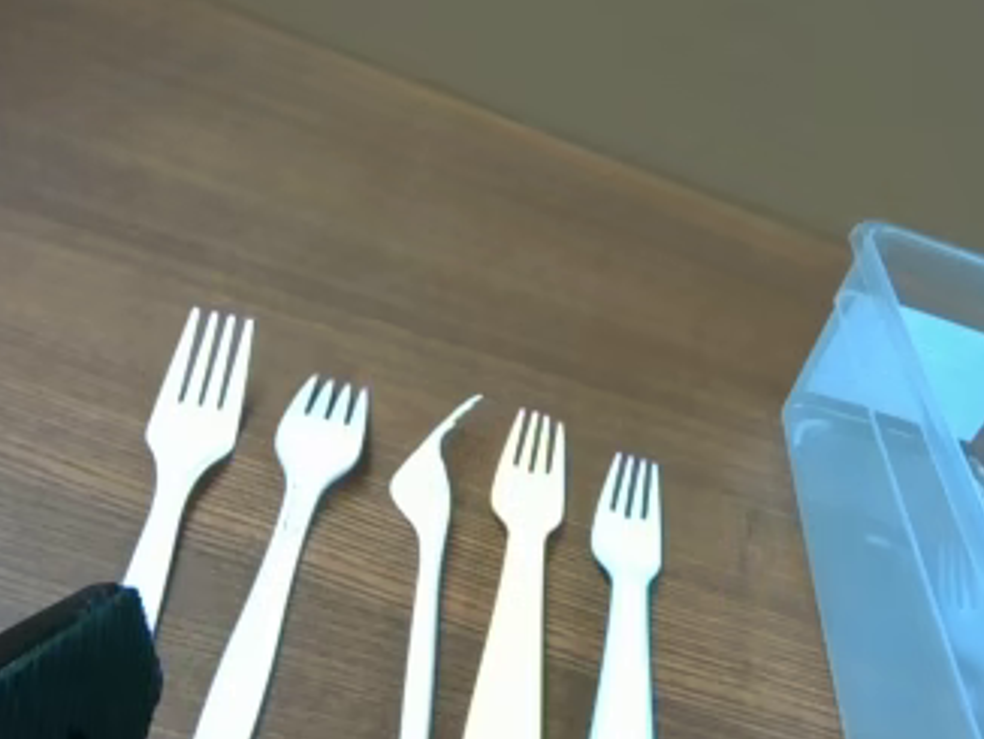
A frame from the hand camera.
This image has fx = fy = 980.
The distance from the fingertips to the white plastic fork located at 203,393 is 278 mm.
